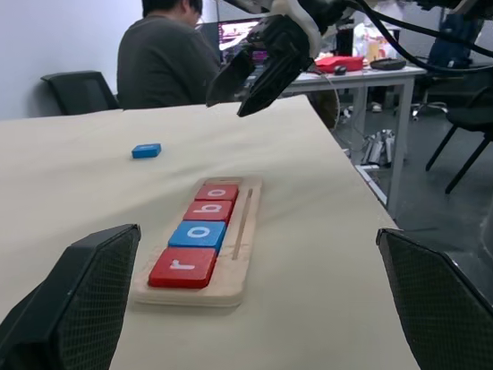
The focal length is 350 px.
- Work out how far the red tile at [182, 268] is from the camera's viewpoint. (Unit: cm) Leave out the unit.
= 18.3
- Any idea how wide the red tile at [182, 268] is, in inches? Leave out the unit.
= 1.3
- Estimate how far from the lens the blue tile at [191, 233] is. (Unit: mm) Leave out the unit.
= 218
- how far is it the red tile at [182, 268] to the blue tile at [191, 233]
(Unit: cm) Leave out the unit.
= 3.9
